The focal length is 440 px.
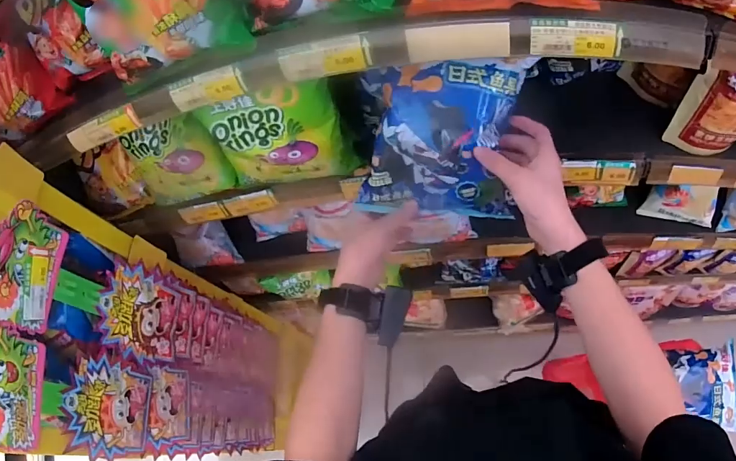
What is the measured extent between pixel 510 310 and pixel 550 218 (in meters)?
0.87

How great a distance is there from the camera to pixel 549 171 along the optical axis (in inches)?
16.89

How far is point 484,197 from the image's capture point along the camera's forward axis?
0.49 metres

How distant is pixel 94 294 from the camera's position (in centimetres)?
53.2

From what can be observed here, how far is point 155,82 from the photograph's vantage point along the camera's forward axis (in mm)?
416

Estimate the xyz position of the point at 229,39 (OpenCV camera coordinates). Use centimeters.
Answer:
(-13.2, -18.0, 37.2)

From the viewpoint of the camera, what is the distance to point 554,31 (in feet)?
1.12

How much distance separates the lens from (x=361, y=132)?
0.63 m

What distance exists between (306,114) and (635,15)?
34.4 cm

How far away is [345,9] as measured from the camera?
1.170ft

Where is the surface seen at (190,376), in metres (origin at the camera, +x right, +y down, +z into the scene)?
(-0.312, 0.233, 0.687)

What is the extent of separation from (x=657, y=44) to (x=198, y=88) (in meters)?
0.44

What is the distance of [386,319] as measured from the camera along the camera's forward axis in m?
0.49

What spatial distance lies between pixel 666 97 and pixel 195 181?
679 mm

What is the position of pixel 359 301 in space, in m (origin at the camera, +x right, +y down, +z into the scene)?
(-0.009, 0.078, 0.485)

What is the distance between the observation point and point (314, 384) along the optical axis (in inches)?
16.09
